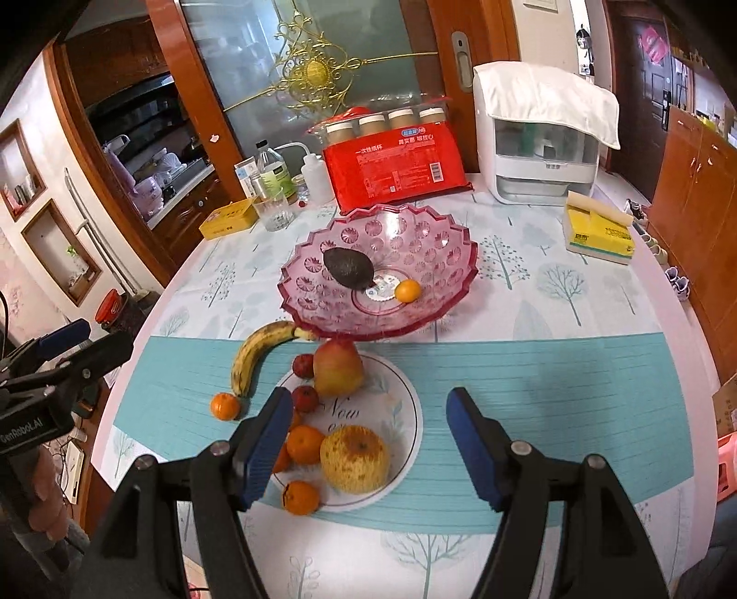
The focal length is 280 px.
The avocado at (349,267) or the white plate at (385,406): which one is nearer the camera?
The white plate
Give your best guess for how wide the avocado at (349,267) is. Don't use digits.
Seven centimetres
